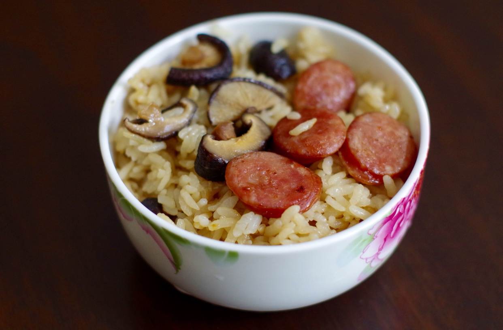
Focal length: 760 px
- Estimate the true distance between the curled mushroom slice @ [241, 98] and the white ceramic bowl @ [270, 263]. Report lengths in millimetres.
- 75 millimetres
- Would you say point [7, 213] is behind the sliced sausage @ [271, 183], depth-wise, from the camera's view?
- yes
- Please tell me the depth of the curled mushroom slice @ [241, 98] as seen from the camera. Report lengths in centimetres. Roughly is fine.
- 29 centimetres
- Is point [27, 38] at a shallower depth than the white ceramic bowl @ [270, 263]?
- no
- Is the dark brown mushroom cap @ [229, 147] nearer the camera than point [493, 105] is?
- yes
